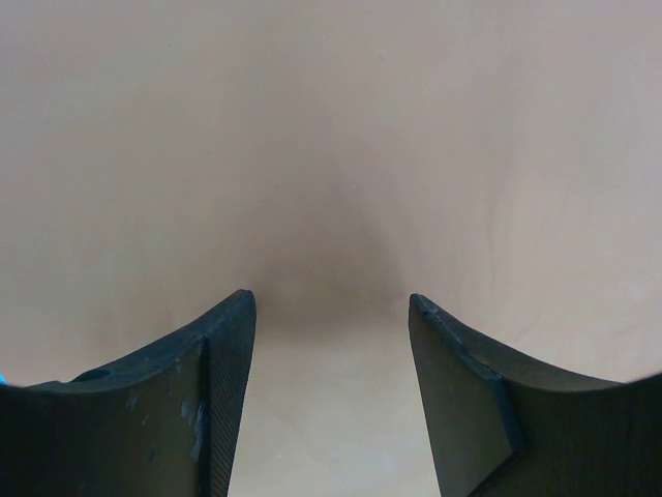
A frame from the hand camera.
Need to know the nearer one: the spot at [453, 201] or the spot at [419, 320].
the spot at [419, 320]
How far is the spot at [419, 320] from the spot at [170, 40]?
12.8 centimetres
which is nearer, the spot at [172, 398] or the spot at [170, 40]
the spot at [172, 398]
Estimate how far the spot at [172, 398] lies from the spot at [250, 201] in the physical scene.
8.7 centimetres
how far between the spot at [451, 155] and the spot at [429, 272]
4.7 centimetres
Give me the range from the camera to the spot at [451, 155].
15.8 centimetres
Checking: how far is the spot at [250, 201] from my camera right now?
15.0 centimetres
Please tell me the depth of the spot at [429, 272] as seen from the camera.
16.2 centimetres
